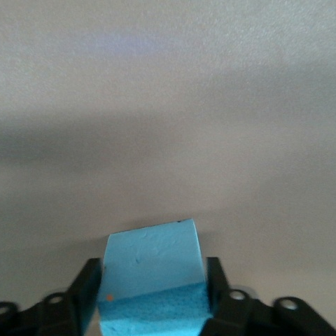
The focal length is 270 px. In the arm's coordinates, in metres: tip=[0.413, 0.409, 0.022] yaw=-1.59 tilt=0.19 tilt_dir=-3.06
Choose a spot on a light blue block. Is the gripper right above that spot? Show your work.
Light blue block: pixel (150, 269)
Where the gripper would land: (154, 267)
Offset right in the image ≈ -0.002 m
Offset up in the image ≈ 0.010 m
Image right, in the arm's axes = (cos(yaw), sin(yaw)) = (cos(-1.59), sin(-1.59)) = (-0.019, -1.000)
Image up, in the arm's axes = (-sin(yaw), cos(yaw)) = (1.000, -0.019)
Move = offset right · image right + offset up · image up = -0.002 · (-0.019, -1.000) + 0.010 · (1.000, -0.019) = (0.010, 0.002) m
New position = tip + move = (0.413, 0.409) + (0.010, 0.002) = (0.423, 0.411) m
Distance to move = √(0.010² + 0.002²) = 0.010 m
Lined up (within 0.02 m)? 0.010 < 0.02, so yes
